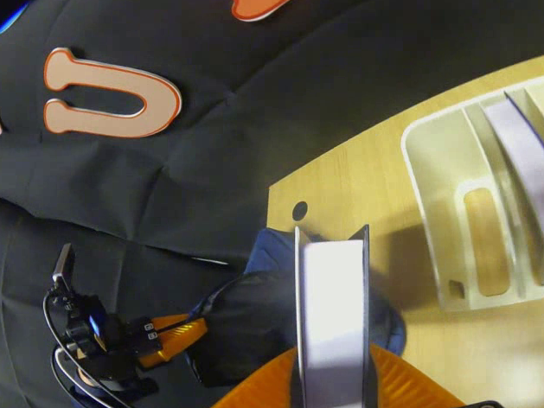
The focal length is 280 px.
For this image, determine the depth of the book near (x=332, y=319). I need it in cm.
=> Roughly 10.9 cm
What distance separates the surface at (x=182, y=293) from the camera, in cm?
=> Roughly 88.5 cm
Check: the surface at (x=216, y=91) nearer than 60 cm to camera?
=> Yes
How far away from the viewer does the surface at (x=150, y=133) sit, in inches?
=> Roughly 20.9 in
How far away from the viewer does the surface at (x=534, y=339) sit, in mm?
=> Roughly 196 mm
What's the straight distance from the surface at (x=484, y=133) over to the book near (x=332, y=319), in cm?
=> Roughly 30.8 cm
